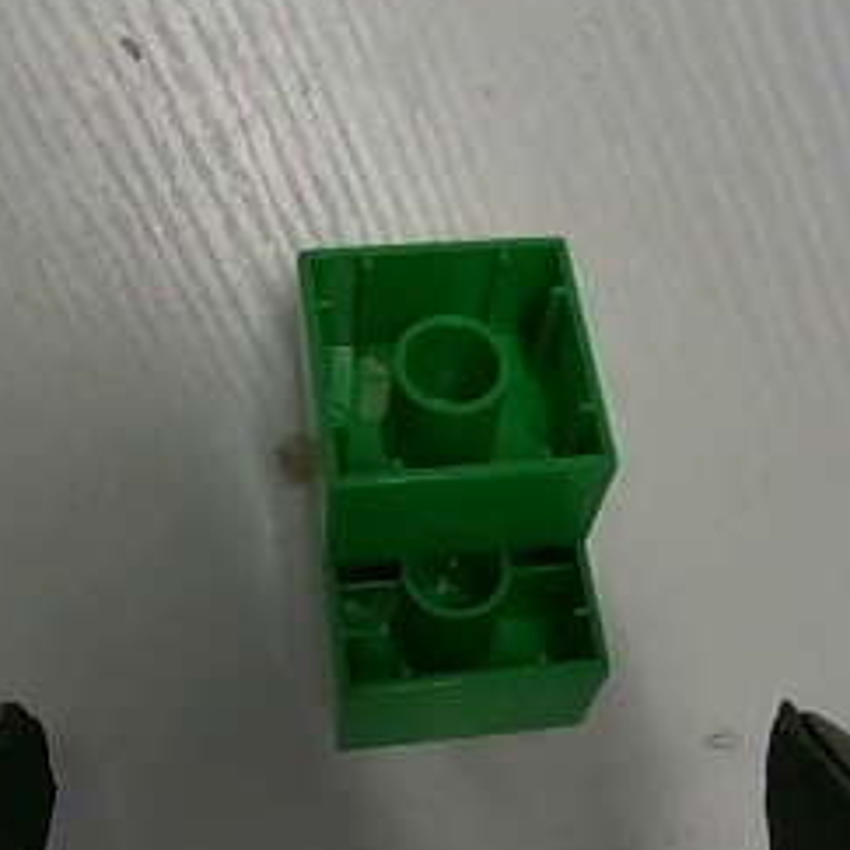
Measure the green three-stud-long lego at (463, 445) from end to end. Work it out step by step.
Real span ~ 5.8 cm
Endpoints: (449, 247), (485, 732)
Span in the image = sqrt((485 - 449)**2 + (732 - 247)**2) = 486 px
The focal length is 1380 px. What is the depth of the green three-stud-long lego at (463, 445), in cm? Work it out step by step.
Distance from the camera = focal length * real span / span in the image = 1380 * 5.8 / 486 = 16.5 cm
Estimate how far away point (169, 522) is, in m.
0.181
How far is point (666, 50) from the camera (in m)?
0.184
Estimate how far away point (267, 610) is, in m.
0.185
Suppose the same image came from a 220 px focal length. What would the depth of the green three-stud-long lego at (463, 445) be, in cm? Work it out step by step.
Distance from the camera = focal length * real span / span in the image = 220 * 5.8 / 486 = 2.6 cm
